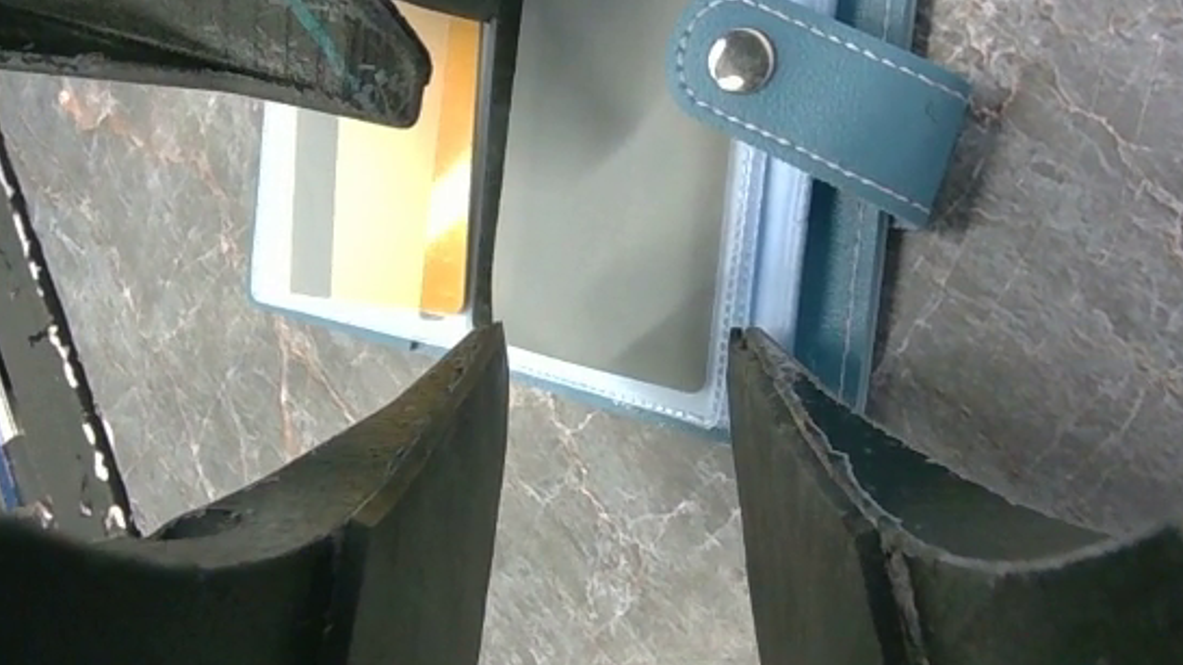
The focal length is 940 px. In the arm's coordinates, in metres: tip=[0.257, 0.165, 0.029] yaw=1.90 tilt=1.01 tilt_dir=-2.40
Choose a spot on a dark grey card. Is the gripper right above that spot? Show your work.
Dark grey card: pixel (614, 163)
Going straight down, the gripper lands at: (650, 340)
Error right in the picture ≈ -0.008 m
Error up in the picture ≈ 0.030 m
Picture right, in the arm's axes = (cos(yaw), sin(yaw)) = (cos(1.90), sin(1.90)) = (-0.323, 0.946)
Picture up, in the arm's axes = (-sin(yaw), cos(yaw)) = (-0.946, -0.323)
Move = error right × picture right + error up × picture up = -0.008 × (-0.323, 0.946) + 0.030 × (-0.946, -0.323) = (-0.026, -0.017) m
New position = tip + move = (0.257, 0.165) + (-0.026, -0.017) = (0.231, 0.148) m
Distance to move = √((-0.026)² + (-0.017)²) = 0.031 m
Lined up (within 0.02 m)? 0.031 ≥ 0.02, so no
